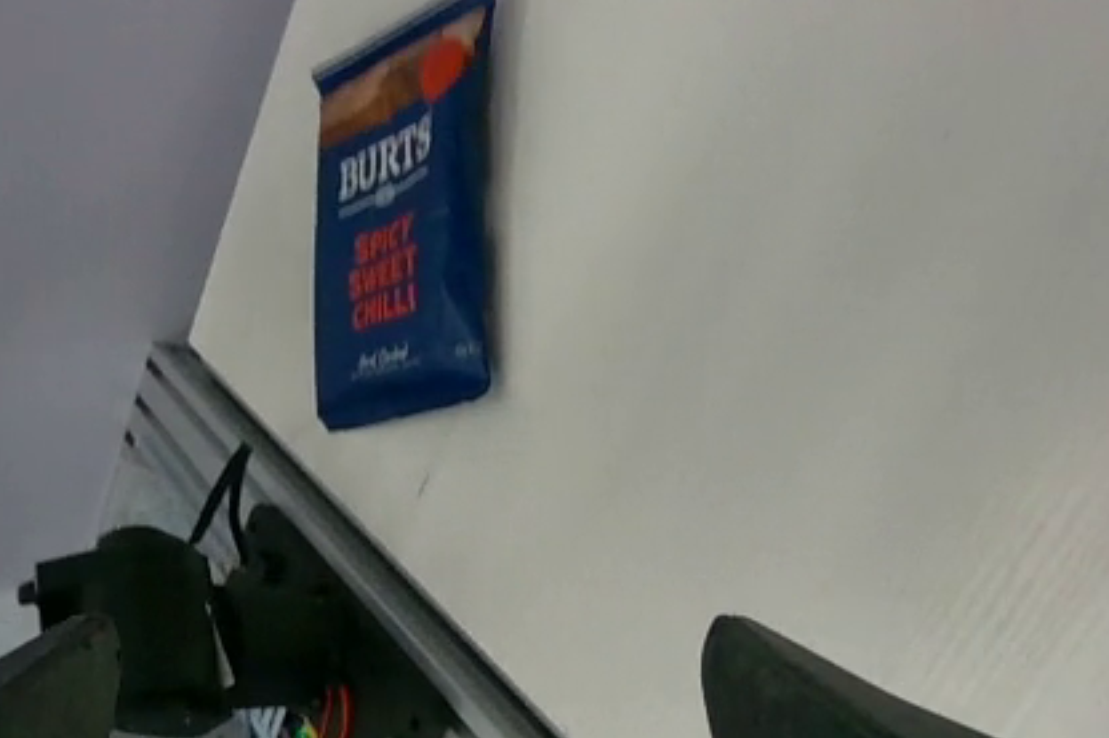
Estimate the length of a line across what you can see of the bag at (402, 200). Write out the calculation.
Real size ≈ 18.9 cm
Opposite edges: (399, 415), (405, 23)
Apparent size = √((405 - 399)² + (415 - 23)²) = 392 px
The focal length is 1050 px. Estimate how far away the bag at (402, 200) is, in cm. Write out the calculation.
Depth = focal length × real size / apparent size = 1050 × 18.9 / 392 = 50.6 cm
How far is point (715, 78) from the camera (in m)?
0.386
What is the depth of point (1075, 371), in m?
0.284
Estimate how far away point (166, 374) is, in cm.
73.0
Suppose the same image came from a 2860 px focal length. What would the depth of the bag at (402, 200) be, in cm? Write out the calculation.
Depth = focal length × real size / apparent size = 2860 × 18.9 / 392 = 137.9 cm
